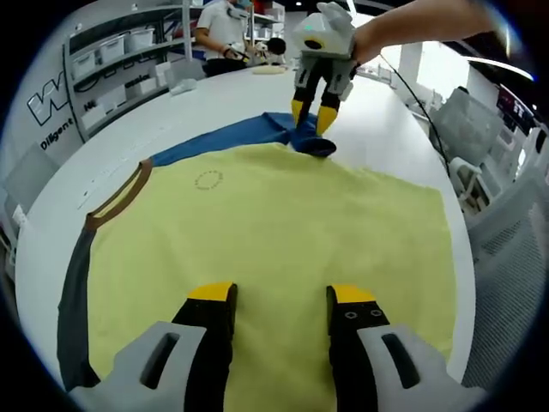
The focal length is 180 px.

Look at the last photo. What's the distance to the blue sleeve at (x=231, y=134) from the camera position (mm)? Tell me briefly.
It's about 270 mm away.
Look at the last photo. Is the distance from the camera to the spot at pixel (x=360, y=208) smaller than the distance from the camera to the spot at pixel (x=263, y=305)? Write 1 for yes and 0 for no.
0
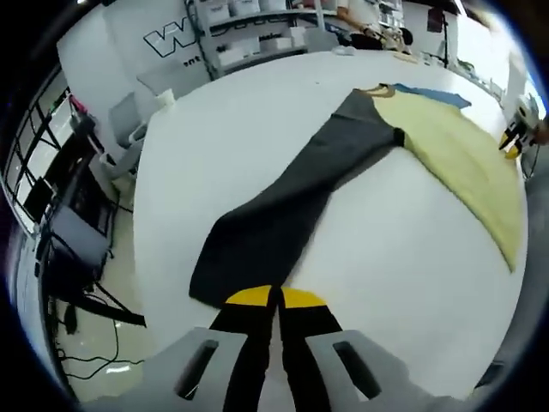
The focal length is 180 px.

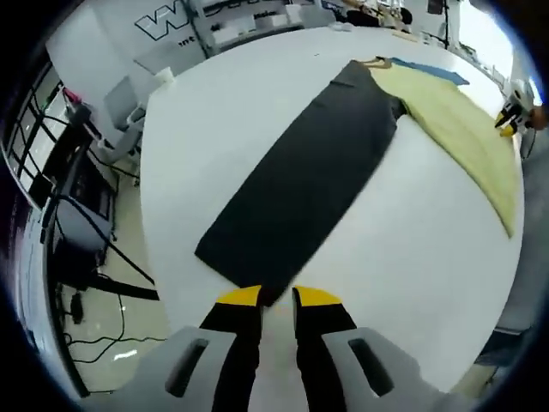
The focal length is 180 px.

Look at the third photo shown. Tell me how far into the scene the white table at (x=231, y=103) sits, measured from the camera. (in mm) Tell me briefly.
286 mm.
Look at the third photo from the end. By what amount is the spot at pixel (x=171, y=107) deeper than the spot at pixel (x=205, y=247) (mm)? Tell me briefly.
Roughly 314 mm.
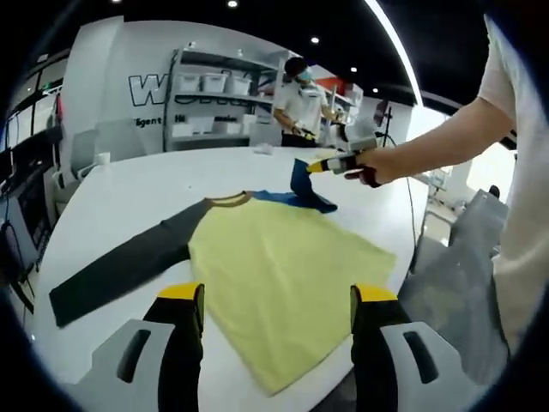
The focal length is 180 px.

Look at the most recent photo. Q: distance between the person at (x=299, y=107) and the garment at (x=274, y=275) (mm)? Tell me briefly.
My estimate is 1549 mm.
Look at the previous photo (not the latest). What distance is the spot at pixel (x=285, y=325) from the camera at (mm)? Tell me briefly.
The spot at pixel (x=285, y=325) sits about 119 mm away.
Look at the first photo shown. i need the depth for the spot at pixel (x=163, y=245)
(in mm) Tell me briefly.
Looks like 136 mm.
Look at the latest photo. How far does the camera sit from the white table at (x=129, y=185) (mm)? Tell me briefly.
Roughly 476 mm.
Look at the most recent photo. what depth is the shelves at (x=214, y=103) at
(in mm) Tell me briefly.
2398 mm, roughly.
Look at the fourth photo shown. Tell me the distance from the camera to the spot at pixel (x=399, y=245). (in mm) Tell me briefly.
393 mm from the camera.
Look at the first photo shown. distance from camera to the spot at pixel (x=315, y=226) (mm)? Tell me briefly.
155 mm from the camera.
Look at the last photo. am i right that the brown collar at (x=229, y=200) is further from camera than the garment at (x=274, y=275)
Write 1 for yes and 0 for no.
1
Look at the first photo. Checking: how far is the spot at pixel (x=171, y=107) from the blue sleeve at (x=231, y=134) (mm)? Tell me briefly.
Somewhere around 383 mm.
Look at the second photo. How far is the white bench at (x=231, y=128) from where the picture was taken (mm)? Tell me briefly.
That's 316 mm.
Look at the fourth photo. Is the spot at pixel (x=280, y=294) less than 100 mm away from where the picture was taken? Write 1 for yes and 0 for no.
0
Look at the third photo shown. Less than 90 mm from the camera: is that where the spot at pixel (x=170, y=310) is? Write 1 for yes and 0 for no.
0
